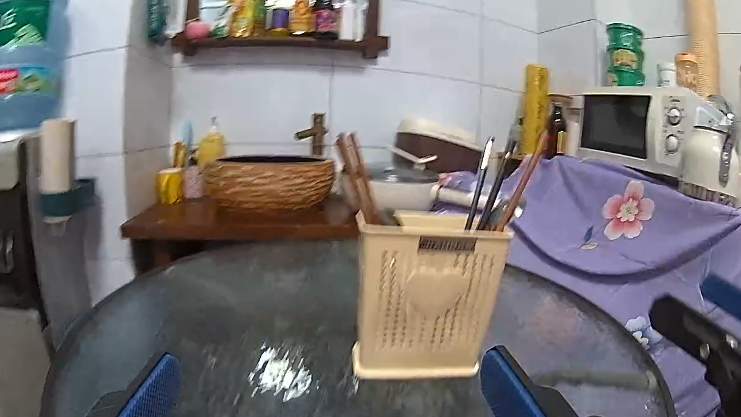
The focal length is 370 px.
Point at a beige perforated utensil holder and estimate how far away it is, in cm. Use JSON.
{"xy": [429, 277], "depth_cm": 32.3}
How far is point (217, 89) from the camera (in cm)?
122.8
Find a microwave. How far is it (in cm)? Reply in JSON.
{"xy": [632, 126], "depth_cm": 77.7}
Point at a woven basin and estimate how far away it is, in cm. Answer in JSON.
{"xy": [239, 181], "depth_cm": 92.4}
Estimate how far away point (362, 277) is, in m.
0.33
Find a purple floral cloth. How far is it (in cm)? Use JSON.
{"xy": [605, 231], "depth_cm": 76.7}
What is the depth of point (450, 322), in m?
0.34
